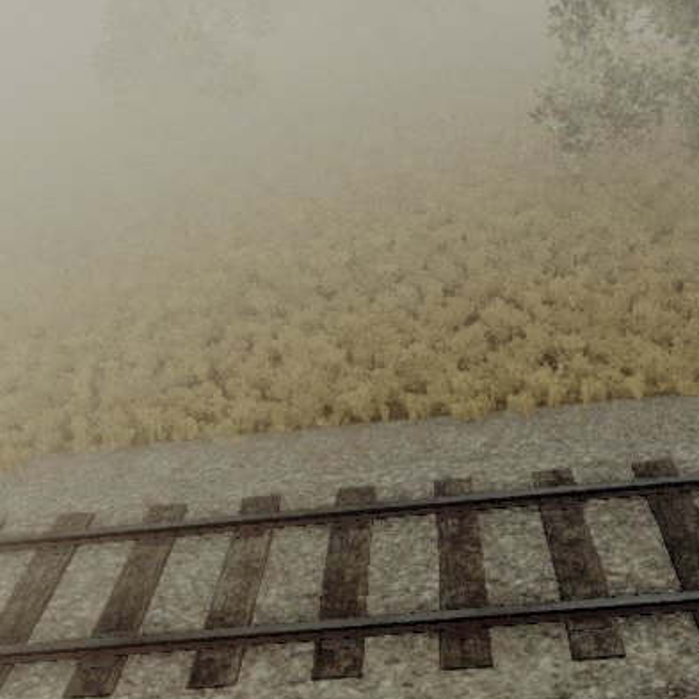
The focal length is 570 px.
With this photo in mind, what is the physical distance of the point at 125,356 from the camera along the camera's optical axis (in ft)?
42.5

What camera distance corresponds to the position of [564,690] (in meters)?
5.80

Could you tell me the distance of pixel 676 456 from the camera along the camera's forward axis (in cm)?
760

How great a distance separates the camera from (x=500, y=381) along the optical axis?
10171 mm

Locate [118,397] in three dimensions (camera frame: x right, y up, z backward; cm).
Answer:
(-443, -89, -1202)

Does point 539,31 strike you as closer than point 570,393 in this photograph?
No

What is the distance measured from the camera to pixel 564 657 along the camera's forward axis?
19.7 feet

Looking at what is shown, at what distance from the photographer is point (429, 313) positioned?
12543 millimetres

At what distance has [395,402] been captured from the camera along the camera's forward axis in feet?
35.2

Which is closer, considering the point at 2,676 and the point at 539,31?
the point at 2,676

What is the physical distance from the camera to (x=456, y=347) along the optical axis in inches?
436

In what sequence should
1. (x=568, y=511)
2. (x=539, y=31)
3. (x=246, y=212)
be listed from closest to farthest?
(x=568, y=511)
(x=246, y=212)
(x=539, y=31)

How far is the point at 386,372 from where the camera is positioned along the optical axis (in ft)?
35.8

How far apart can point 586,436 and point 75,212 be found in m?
19.9

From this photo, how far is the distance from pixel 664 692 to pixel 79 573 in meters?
7.26

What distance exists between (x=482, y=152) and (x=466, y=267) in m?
8.59

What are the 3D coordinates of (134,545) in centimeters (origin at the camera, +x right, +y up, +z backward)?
(-286, -263, -847)

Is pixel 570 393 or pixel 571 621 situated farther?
pixel 570 393

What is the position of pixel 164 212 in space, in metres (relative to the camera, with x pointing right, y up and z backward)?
(-6.09, 4.69, -19.96)

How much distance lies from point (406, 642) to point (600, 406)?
4.77 meters

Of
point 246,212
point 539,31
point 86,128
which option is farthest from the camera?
point 539,31

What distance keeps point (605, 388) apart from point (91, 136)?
30.1 metres
